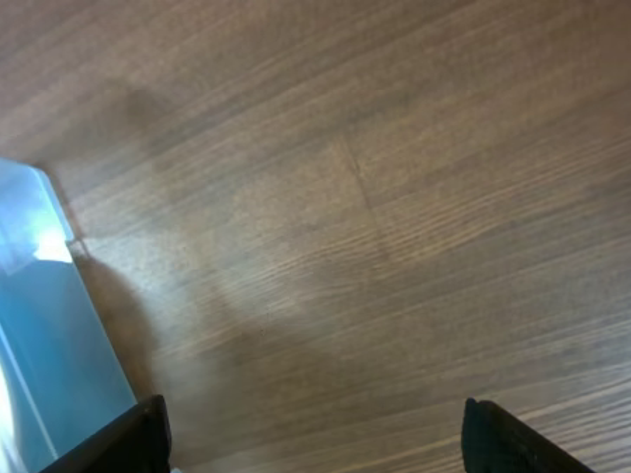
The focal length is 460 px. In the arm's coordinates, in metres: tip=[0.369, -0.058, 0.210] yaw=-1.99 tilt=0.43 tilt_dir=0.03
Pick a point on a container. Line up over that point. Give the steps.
Container: at (4, 385)
Where the gripper would land: (392, 288)
Offset right in the picture ≈ -0.212 m
Offset up in the picture ≈ -0.050 m
Picture right, in the arm's axes = (cos(yaw), sin(yaw)) = (cos(-1.99), sin(-1.99)) = (-0.407, -0.913)
Picture up, in the arm's axes = (-sin(yaw), cos(yaw)) = (0.913, -0.407)
Move = offset right × picture right + offset up × picture up = -0.212 × (-0.407, -0.913) + (-0.050) × (0.913, -0.407) = (0.041, 0.214) m
New position = tip + move = (0.369, -0.058) + (0.041, 0.214) = (0.410, 0.156) m
Distance to move = √(0.041² + 0.214²) = 0.218 m
Lined up before moving (within 0.02 m)? 0.218 ≥ 0.02, so no
